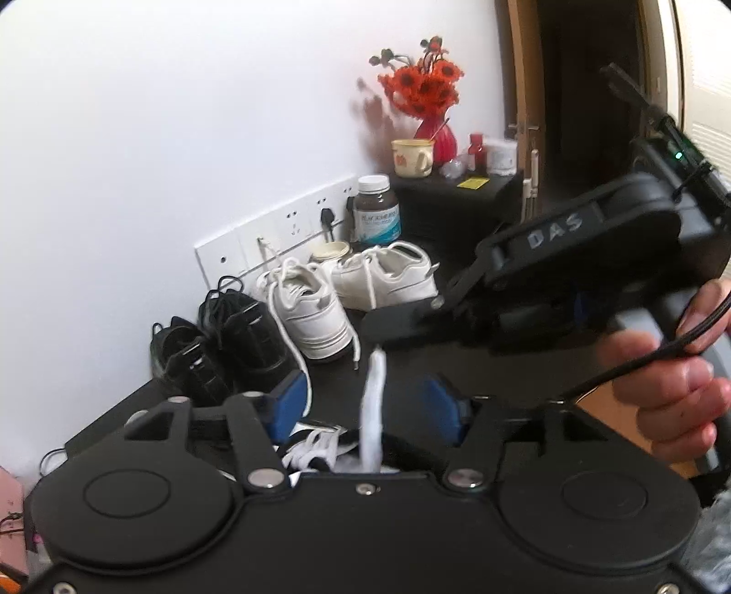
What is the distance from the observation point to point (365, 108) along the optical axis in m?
0.758

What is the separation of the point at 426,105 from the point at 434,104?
20mm

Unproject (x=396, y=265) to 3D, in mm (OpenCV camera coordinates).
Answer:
(49, -51, 548)

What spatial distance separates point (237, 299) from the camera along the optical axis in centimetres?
45.5

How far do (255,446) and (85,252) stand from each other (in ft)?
1.730

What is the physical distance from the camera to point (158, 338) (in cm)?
39.1

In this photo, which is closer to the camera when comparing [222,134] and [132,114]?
[132,114]

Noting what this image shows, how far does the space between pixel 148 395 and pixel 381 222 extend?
577mm

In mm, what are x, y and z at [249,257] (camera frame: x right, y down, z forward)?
(-226, -78, 633)

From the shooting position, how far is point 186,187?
1.643 feet

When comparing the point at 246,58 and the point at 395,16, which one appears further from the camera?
the point at 395,16

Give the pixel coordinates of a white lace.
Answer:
(373,411)

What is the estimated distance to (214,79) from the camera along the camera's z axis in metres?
0.468

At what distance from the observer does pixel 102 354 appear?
1.438 feet

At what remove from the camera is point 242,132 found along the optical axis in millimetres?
550

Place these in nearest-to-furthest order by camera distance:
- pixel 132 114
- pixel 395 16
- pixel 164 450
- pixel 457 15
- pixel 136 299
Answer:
pixel 164 450
pixel 132 114
pixel 136 299
pixel 395 16
pixel 457 15

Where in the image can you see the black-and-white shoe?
[320,446]

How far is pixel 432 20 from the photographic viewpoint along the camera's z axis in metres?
0.842

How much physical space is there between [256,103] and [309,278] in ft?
1.176
